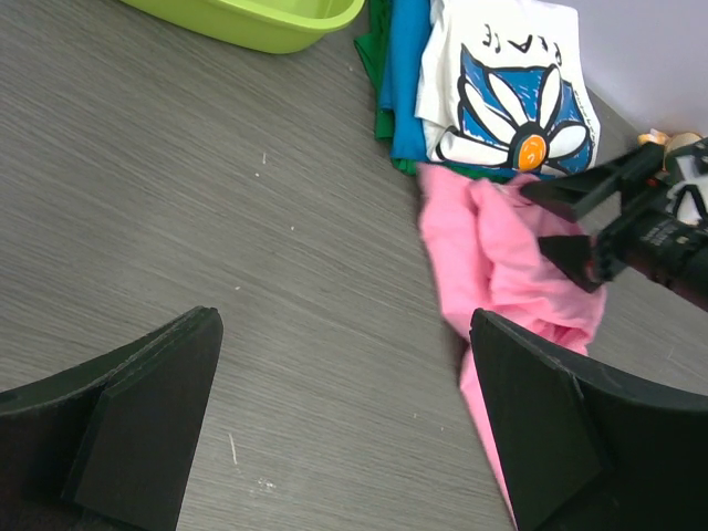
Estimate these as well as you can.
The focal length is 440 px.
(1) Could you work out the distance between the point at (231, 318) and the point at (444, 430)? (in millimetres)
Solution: approximately 230 mm
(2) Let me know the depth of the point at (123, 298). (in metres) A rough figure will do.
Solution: approximately 0.32 m
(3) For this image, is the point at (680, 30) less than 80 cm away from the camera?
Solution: yes
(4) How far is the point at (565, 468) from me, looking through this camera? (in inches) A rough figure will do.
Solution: approximately 3 in
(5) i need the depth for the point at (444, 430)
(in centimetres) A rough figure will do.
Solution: approximately 42 cm
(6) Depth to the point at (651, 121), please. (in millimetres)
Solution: approximately 676 mm
